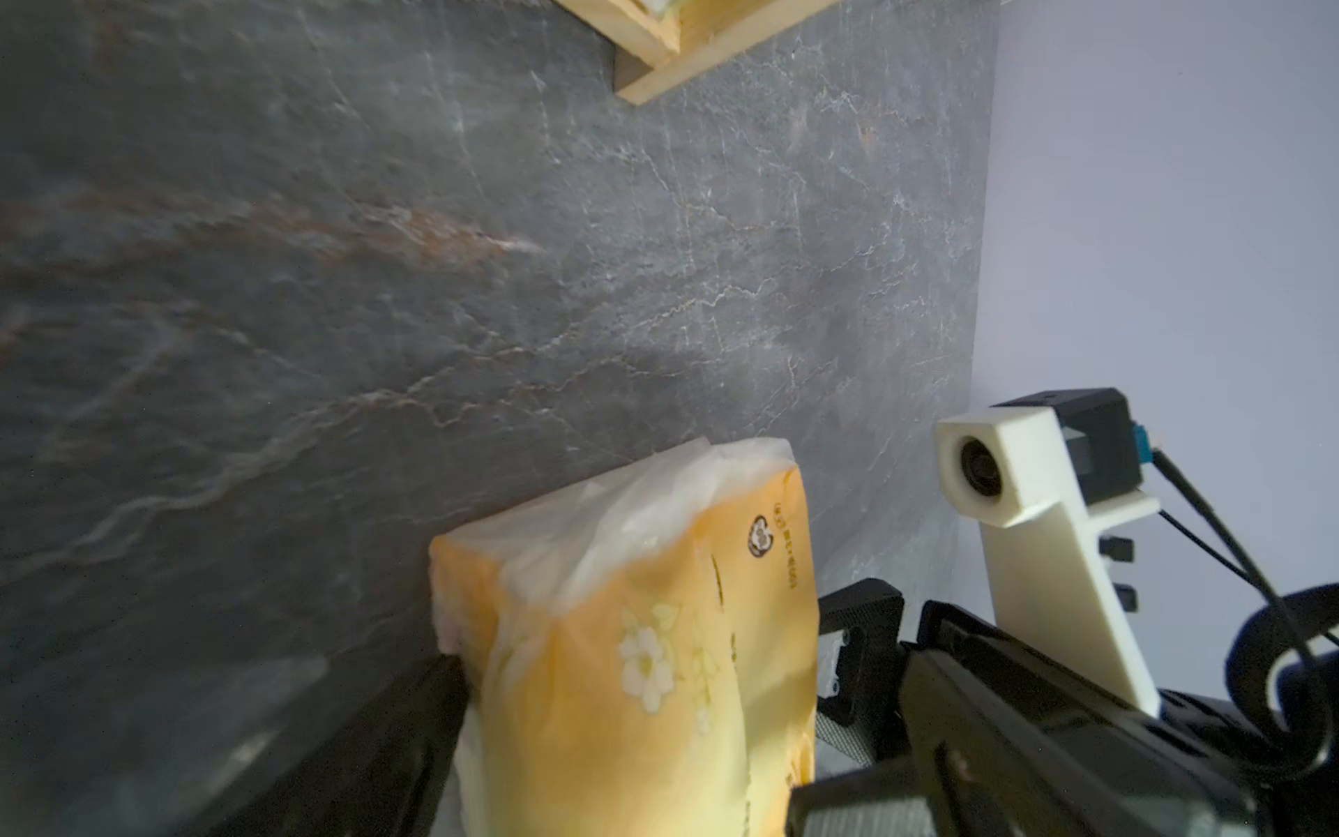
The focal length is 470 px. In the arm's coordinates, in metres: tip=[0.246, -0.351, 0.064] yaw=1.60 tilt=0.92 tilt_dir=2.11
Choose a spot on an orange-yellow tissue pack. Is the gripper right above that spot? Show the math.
Orange-yellow tissue pack: pixel (616, 695)
Going straight down, the gripper lands at: (674, 678)
Error right in the image: about -0.015 m
Error up in the image: about 0.003 m
Image right, in the arm's axes = (cos(yaw), sin(yaw)) = (cos(1.60), sin(1.60)) = (-0.029, 1.000)
Image up, in the arm's axes = (-sin(yaw), cos(yaw)) = (-1.000, -0.029)
Move = error right * image right + error up * image up = -0.015 * (-0.029, 1.000) + 0.003 * (-1.000, -0.029) = (-0.003, -0.015) m
Goal = tip + move = (0.246, -0.351) + (-0.003, -0.015) = (0.243, -0.366) m
Length of the move = sqrt((-0.003)^2 + (-0.015)^2) = 0.015 m
Lined up (within 0.02 m)? 0.015 < 0.02, so yes
